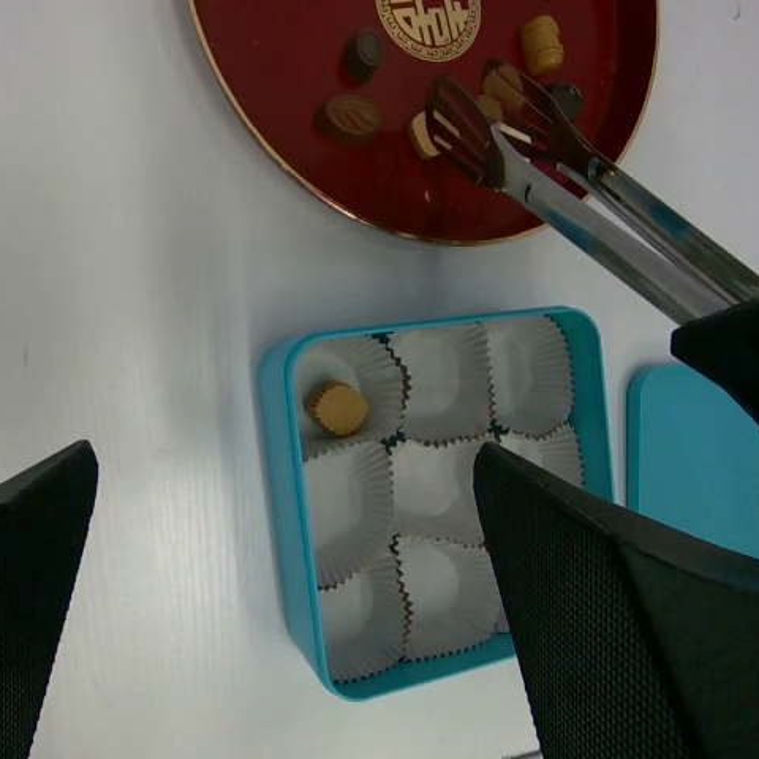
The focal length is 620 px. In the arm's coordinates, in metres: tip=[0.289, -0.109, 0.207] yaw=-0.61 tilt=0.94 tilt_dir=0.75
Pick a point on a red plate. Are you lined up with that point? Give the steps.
Red plate: pixel (274, 51)
Where the gripper would land if lowered vertically: (188, 428)
Error right in the picture ≈ 0.042 m
Error up in the picture ≈ 0.205 m
Picture right, in the arm's axes = (cos(yaw), sin(yaw)) = (cos(-0.61), sin(-0.61)) = (0.820, -0.573)
Picture up, in the arm's axes = (-sin(yaw), cos(yaw)) = (0.573, 0.820)
Move = error right × picture right + error up × picture up = 0.042 × (0.820, -0.573) + 0.205 × (0.573, 0.820) = (0.152, 0.144) m
Goal = tip + move = (0.289, -0.109) + (0.152, 0.144) = (0.441, 0.035) m
Length of the move = √(0.152² + 0.144²) = 0.209 m
Lined up (within 0.02 m)? 0.209 ≥ 0.02, so no
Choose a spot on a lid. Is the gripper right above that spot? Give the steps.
Lid: pixel (706, 473)
Where the gripper would land if lowered vertically: (188, 428)
Error right in the picture ≈ 0.361 m
Error up in the picture ≈ -0.036 m
Picture right, in the arm's axes = (cos(yaw), sin(yaw)) = (cos(-0.61), sin(-0.61)) = (0.820, -0.573)
Picture up, in the arm's axes = (-sin(yaw), cos(yaw)) = (0.573, 0.820)
Move = error right × picture right + error up × picture up = 0.361 × (0.820, -0.573) + (-0.036) × (0.573, 0.820) = (0.275, -0.236) m
Goal = tip + move = (0.289, -0.109) + (0.275, -0.236) = (0.564, -0.345) m
Length of the move = √(0.275² + (-0.236)²) = 0.362 m
Lined up (within 0.02 m)? 0.362 ≥ 0.02, so no
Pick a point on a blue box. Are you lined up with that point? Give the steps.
Blue box: pixel (282, 410)
Where the gripper would land if lowered vertically: (188, 428)
Error right in the picture ≈ 0.040 m
Error up in the picture ≈ 0.009 m
Picture right, in the arm's axes = (cos(yaw), sin(yaw)) = (cos(-0.61), sin(-0.61)) = (0.820, -0.573)
Picture up, in the arm's axes = (-sin(yaw), cos(yaw)) = (0.573, 0.820)
Move = error right × picture right + error up × picture up = 0.040 × (0.820, -0.573) + 0.009 × (0.573, 0.820) = (0.038, -0.016) m
Goal = tip + move = (0.289, -0.109) + (0.038, -0.016) = (0.327, -0.125) m
Length of the move = √(0.038² + (-0.016)²) = 0.041 m
Lined up (within 0.02 m)? 0.041 ≥ 0.02, so no
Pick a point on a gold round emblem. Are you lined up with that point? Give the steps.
Gold round emblem: pixel (435, 30)
Where the gripper would land if lowered vertically: (188, 428)
Error right in the picture ≈ 0.142 m
Error up in the picture ≈ 0.236 m
Picture right, in the arm's axes = (cos(yaw), sin(yaw)) = (cos(-0.61), sin(-0.61)) = (0.820, -0.573)
Picture up, in the arm's axes = (-sin(yaw), cos(yaw)) = (0.573, 0.820)
Move = error right × picture right + error up × picture up = 0.142 × (0.820, -0.573) + 0.236 × (0.573, 0.820) = (0.252, 0.112) m
Goal = tip + move = (0.289, -0.109) + (0.252, 0.112) = (0.541, 0.003) m
Length of the move = √(0.252² + 0.112²) = 0.276 m
Lined up (within 0.02 m)? 0.276 ≥ 0.02, so no
